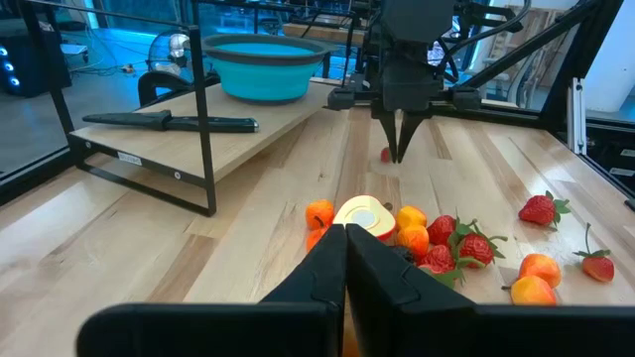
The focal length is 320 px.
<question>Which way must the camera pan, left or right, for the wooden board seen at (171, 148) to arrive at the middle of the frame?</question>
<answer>Left</answer>
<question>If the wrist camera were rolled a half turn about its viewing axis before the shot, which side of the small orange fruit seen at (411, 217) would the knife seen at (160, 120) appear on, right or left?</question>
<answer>Right</answer>
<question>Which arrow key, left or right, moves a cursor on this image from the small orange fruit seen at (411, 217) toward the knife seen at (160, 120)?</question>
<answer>Left</answer>
